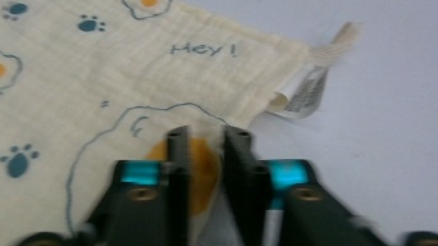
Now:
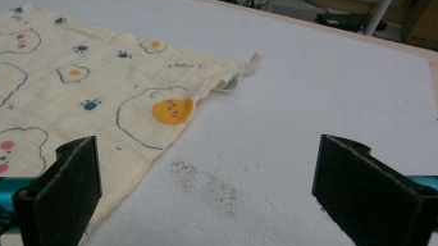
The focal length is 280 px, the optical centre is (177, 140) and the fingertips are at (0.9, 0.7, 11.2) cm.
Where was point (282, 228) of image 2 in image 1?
out of view
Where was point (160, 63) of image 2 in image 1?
[156, 43]
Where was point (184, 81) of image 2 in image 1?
[201, 91]
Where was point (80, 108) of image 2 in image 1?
out of view
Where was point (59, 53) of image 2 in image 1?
out of view
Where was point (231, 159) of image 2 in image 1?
out of view
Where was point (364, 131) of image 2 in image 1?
out of view
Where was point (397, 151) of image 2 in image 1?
out of view
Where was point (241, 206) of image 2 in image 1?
out of view
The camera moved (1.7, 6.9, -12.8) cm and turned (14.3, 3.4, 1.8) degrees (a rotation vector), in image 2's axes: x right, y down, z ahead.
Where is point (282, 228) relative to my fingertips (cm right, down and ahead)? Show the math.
Match in image 1: out of view, so can't triangulate
Depth ≈ 15.9 cm
Right of the camera = (x - centre x) × depth / focal length = (282 - 177) × 15.9 / 280 = 6.0 cm
Down from the camera = (y - centre y) × depth / focal length = (228 - 140) × 15.9 / 280 = 5.0 cm
Offset = (right, down, depth) - fingertips = (6.0, 5.0, 15.9) - (0.9, 0.7, 11.2) = (5.1, 4.3, 4.7) cm
Is that point where the fingertips would close? no
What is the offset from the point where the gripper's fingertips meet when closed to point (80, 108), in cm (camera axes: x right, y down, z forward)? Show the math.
Match in image 1: out of view, so can't triangulate
Depth ≈ 22.7 cm
Right of the camera = (x - centre x) × depth / focal length = (80 - 177) × 22.7 / 280 = -7.9 cm
Down from the camera = (y - centre y) × depth / focal length = (108 - 140) × 22.7 / 280 = -2.6 cm
Offset = (right, down, depth) - fingertips = (-7.9, -2.6, 22.7) - (0.9, 0.7, 11.2) = (-8.8, -3.3, 11.5) cm
Is that point where the fingertips would close? no
